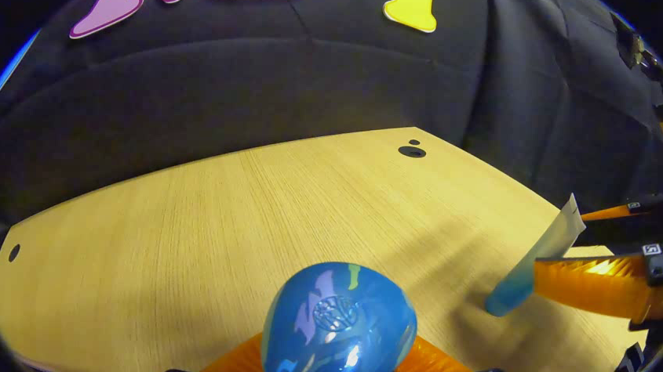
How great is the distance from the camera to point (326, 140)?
0.515 metres

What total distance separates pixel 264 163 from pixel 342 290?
36.4cm

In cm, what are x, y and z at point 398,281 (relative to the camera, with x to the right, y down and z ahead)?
(6.3, 10.0, 21.5)

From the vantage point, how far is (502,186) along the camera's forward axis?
0.401 m

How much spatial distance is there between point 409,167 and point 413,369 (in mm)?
389

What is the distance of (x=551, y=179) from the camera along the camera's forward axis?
587 mm

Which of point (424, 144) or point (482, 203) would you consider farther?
point (424, 144)

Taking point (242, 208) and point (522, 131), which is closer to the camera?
point (242, 208)

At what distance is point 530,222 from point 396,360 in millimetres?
373

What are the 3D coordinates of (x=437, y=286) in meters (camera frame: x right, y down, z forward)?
(0.100, 0.106, 0.208)

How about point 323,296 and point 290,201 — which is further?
point 290,201

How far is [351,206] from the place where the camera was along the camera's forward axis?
32.1 cm

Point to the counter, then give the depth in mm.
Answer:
(212, 240), 254 mm

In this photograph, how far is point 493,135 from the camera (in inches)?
26.96

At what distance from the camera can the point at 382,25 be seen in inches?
15.41

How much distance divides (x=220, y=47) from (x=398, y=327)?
430 millimetres

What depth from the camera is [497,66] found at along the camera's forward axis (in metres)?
0.565

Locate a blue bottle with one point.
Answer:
[337, 330]

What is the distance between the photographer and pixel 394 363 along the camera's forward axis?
0.230 ft
